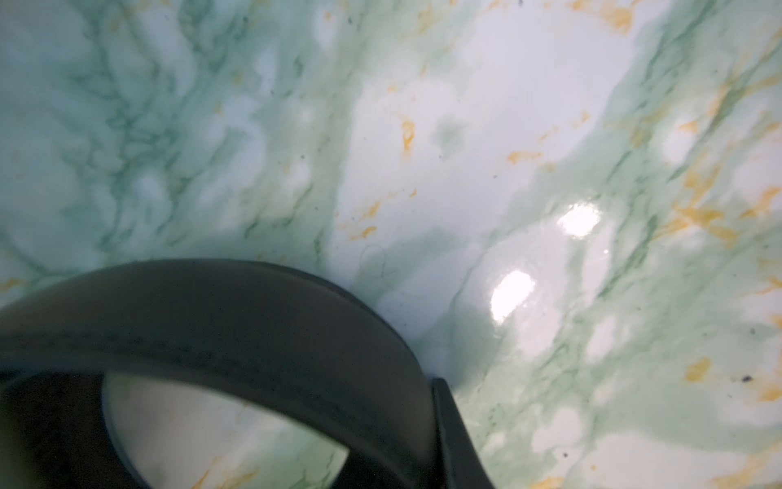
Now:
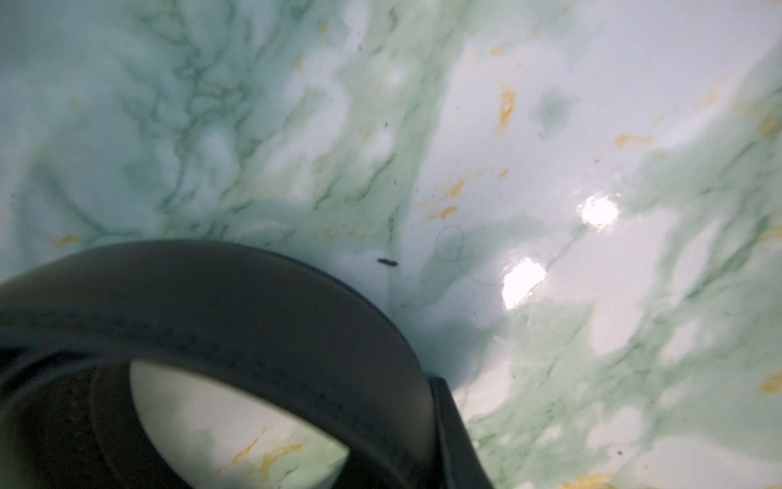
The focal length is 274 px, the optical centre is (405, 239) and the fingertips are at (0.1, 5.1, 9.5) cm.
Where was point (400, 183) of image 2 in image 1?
[321, 208]
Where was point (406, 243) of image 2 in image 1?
[333, 263]
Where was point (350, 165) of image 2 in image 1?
[274, 195]
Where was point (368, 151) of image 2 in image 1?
[289, 182]
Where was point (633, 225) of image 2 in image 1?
[537, 232]
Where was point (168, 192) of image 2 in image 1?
[107, 231]
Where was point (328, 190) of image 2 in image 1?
[256, 219]
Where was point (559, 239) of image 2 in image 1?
[472, 250]
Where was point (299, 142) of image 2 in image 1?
[226, 177]
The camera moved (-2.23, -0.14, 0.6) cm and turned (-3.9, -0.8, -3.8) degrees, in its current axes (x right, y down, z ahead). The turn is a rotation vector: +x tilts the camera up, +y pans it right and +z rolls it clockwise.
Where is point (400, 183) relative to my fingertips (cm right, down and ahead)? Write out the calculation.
In image 1: (321, 208)
Lens distortion: small
Without the rotation = (321, 208) rotated by (3.9, 0.8, 3.8) degrees = (327, 184)
Shift in x = 327 - 400 = -73 px
Pixels from centre = 327 - 405 = -78 px
Depth = (focal length · move right - pixels from centre · move ahead) / shift = (274 · (-2.23) - (-78) · 0.6) / (-73) = (-611.02 - (-46.8)) / (-73) = -564.22 / (-73) = 7.7 cm
Right of the camera = (x - centre x) · depth / focal length = (400 - 405) · 7.7 / 274 = -0.1 cm
Down from the camera = (y - centre y) · depth / focal length = (183 - 239) · 7.7 / 274 = -1.6 cm
From the fingertips = (right, down, depth) - fingertips = (-0.1, -1.6, 7.7) - (0.1, 5.1, 9.5) = (-0.2, -6.7, -1.8) cm
If I closed now, would that point be between the fingertips? no
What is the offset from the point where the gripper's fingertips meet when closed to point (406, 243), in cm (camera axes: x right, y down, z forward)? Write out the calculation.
In image 1: (333, 263)
Lens distortion: small
Without the rotation = (333, 263) rotated by (3.9, 0.8, 3.8) degrees = (336, 240)
Shift in x = 336 - 406 = -70 px
Pixels from centre = 336 - 405 = -69 px
Depth = (focal length · move right - pixels from centre · move ahead) / shift = (274 · (-2.23) - (-69) · 0.6) / (-70) = (-611.02 - (-41.4)) / (-70) = -569.62 / (-70) = 8.1 cm
Right of the camera = (x - centre x) · depth / focal length = (406 - 405) · 8.1 / 274 = 0.0 cm
Down from the camera = (y - centre y) · depth / focal length = (243 - 239) · 8.1 / 274 = 0.1 cm
From the fingertips = (right, down, depth) - fingertips = (0.0, 0.1, 8.1) - (0.1, 5.1, 9.5) = (-0.1, -5.0, -1.4) cm
If I closed now, would that point be between the fingertips? no
